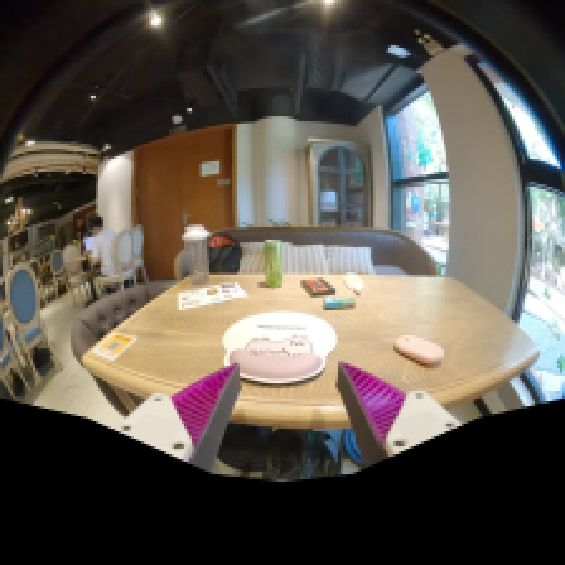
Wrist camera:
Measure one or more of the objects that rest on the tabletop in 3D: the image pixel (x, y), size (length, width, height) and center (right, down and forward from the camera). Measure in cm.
- pink mouse pad: [273, 366], [15.5, 5.0, 2.3], [-1.1, 14.1, 33.7] cm

